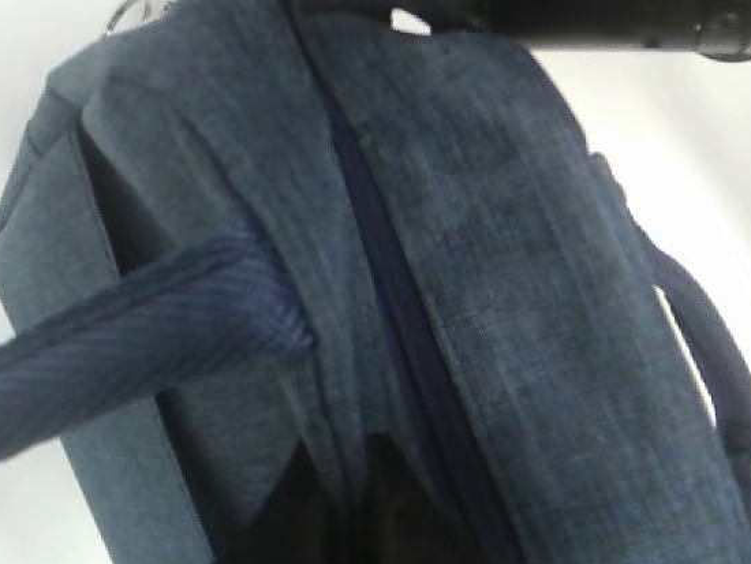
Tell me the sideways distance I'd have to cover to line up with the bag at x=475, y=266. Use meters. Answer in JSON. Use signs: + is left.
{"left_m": -0.020}
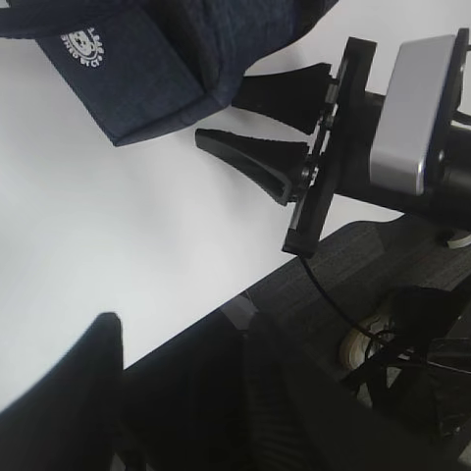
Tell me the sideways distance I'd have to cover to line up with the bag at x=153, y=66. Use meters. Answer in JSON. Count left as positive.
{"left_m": 0.016}
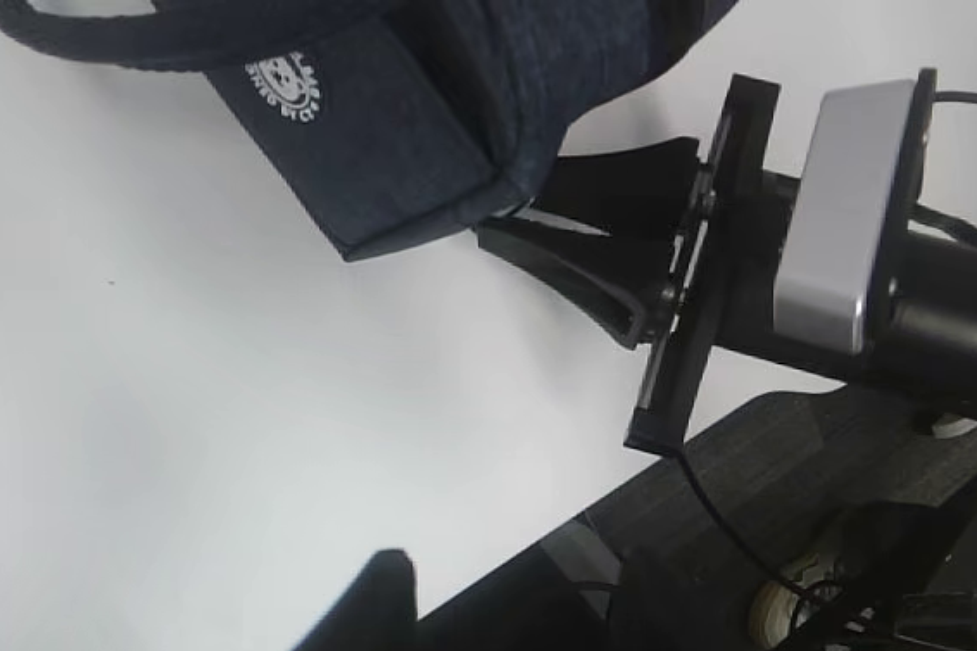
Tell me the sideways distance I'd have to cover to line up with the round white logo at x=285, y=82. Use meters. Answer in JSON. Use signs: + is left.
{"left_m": 0.075}
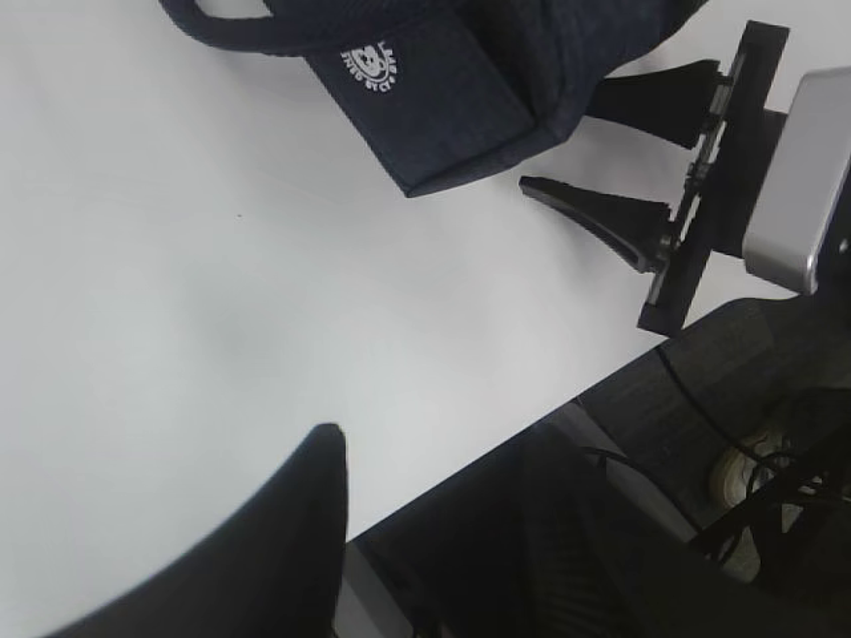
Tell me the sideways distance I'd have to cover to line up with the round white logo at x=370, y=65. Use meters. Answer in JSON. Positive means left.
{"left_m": 0.029}
